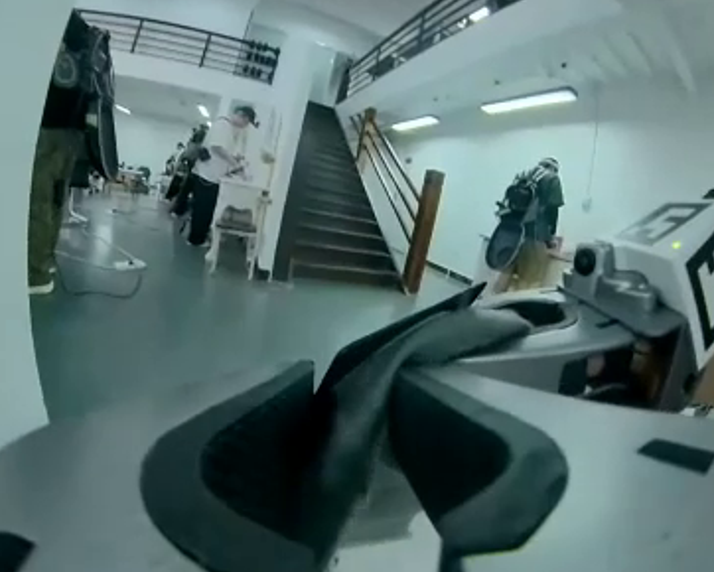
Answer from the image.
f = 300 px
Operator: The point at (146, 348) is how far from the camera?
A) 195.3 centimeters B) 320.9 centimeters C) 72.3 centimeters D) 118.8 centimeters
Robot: D
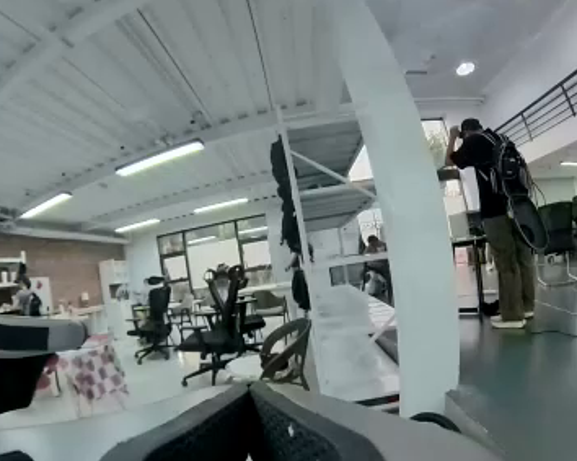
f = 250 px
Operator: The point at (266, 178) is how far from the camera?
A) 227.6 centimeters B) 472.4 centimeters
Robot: B
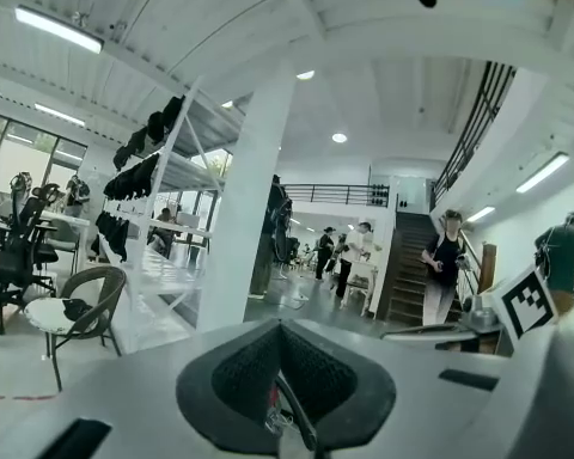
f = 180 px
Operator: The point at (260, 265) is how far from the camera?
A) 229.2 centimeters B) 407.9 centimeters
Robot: A
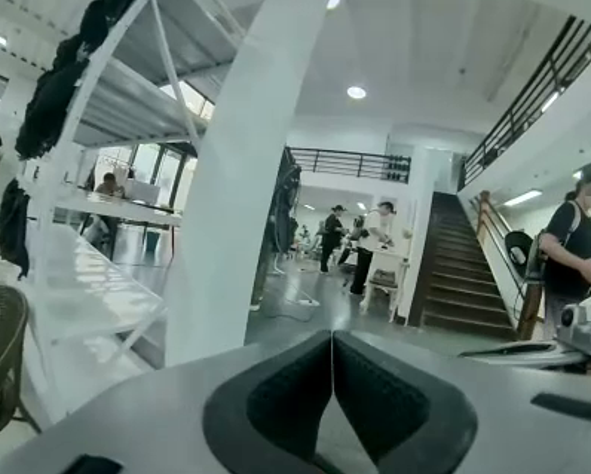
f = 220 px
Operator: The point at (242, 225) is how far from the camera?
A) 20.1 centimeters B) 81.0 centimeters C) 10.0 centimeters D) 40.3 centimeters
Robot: B
